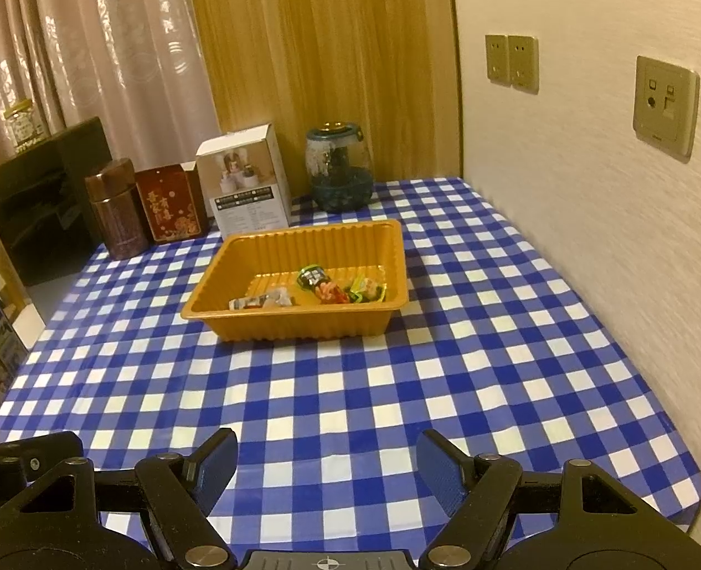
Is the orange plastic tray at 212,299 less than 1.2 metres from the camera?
Yes
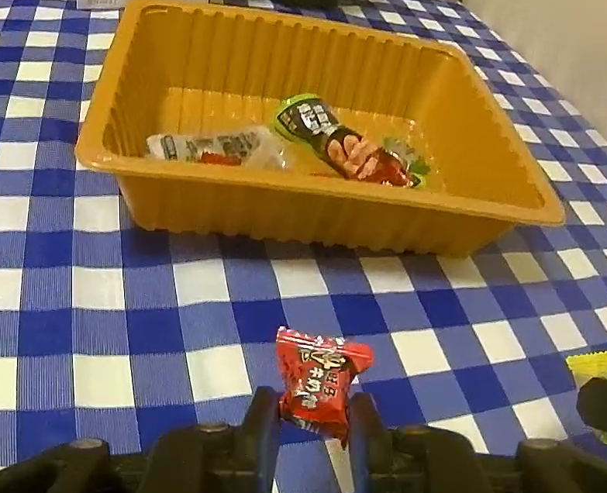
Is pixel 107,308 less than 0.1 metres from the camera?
No
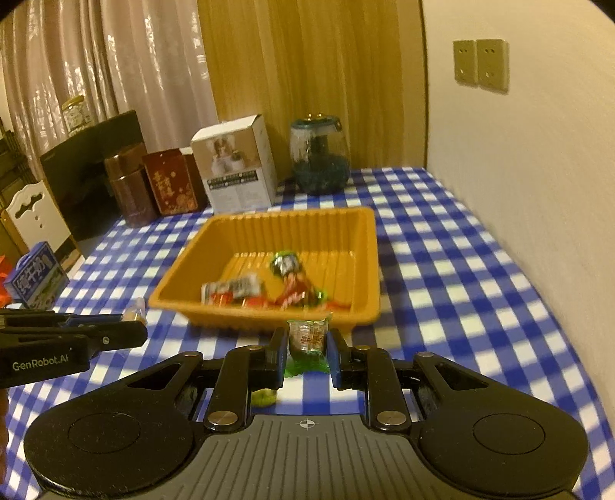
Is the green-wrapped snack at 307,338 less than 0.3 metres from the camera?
Yes
